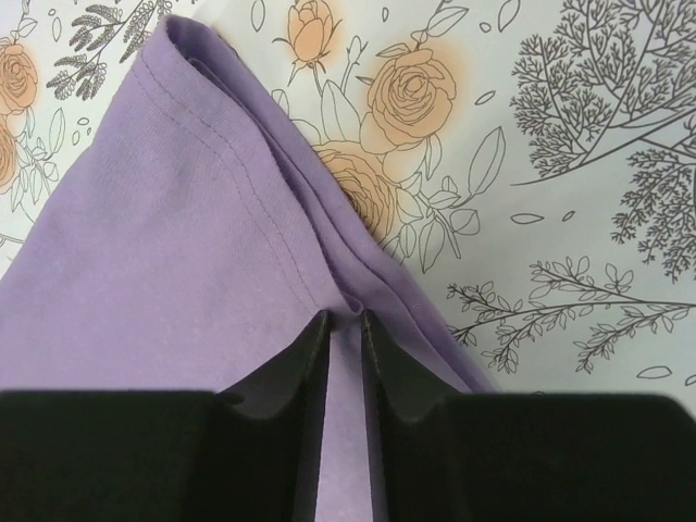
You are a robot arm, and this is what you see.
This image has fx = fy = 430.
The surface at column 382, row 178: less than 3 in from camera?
no

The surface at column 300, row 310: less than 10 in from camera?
yes

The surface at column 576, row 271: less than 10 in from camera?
yes

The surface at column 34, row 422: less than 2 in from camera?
yes

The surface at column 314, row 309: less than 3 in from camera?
no

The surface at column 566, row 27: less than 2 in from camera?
no

